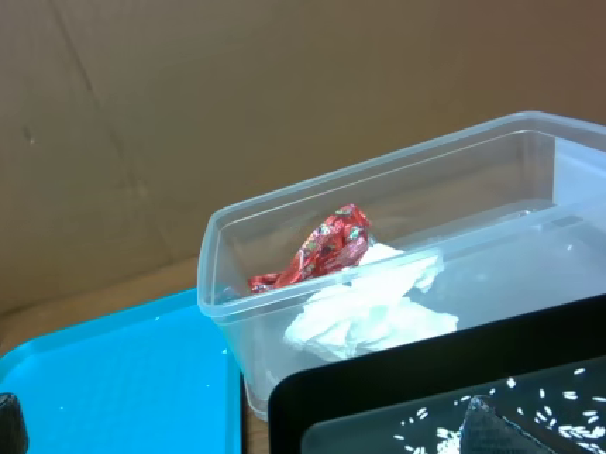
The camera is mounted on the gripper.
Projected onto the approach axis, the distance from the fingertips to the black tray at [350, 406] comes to 0.167 m.
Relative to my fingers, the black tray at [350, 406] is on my right.
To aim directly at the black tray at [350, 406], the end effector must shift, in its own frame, down.
